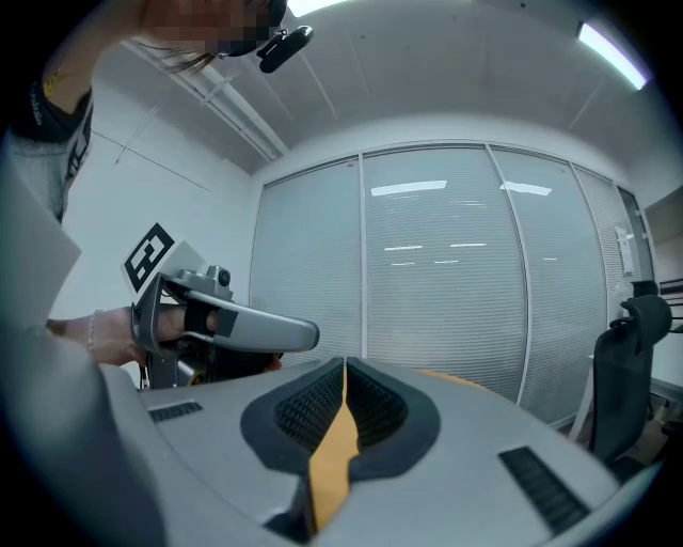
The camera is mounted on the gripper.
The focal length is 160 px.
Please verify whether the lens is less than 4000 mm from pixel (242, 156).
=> Yep.
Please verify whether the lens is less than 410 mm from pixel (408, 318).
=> Nope.
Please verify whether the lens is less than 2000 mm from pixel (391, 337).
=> Yep.
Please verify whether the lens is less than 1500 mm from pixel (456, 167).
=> Yep.
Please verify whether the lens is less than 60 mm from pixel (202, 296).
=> Nope.
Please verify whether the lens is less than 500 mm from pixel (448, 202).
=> Nope.
